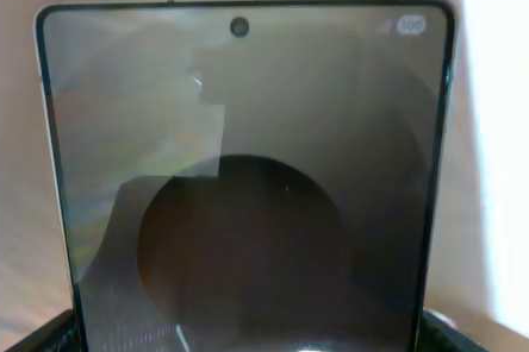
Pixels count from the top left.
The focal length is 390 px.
Please report the up or down distance, in the wrist camera image, between the gripper's pointing line and the phone at [247, 111]. Report lengths in cm. Return JSON. Use signs: + is down.
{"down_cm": -5.4}

